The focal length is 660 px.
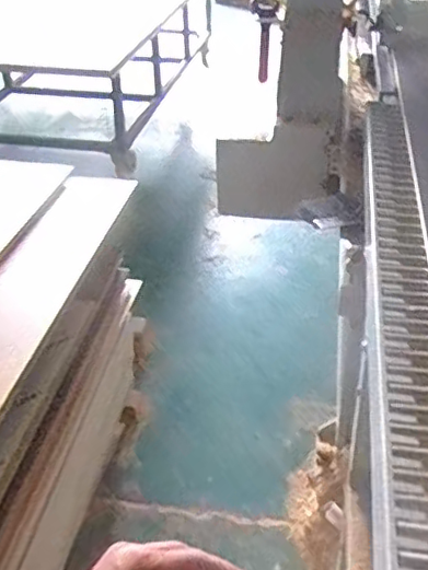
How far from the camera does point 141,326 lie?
7.416 feet

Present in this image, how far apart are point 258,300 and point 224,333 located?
205 millimetres

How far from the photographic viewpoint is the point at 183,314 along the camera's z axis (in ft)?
8.350

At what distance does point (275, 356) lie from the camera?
228.5 cm

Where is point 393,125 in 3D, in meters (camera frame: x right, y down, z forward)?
(0.392, -0.348, 1.407)

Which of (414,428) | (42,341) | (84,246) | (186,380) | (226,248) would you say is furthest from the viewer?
(226,248)

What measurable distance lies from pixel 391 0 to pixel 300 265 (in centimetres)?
121.2

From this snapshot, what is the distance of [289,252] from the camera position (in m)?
2.670

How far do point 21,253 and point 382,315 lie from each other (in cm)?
85.3

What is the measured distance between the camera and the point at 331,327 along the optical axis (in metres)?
2.338

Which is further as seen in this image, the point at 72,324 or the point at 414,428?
the point at 72,324

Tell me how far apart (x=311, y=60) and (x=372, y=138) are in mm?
409

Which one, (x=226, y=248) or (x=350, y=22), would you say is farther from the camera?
(x=226, y=248)

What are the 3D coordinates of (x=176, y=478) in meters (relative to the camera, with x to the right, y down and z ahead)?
(-0.104, 0.539, 1.954)

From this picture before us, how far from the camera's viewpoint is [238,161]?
1787mm

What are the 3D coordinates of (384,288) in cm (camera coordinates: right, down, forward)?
(24.8, 0.4, 96.5)

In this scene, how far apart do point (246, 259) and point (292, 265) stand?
19.6 cm

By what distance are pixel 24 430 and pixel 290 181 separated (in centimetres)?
94.9

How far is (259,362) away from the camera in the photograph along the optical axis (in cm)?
228.2

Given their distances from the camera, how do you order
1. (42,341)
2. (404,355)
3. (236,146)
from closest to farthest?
(404,355) → (42,341) → (236,146)

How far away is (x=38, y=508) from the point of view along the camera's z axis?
1.238m

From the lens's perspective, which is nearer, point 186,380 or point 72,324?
point 72,324

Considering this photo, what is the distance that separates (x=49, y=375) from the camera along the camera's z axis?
1333 millimetres
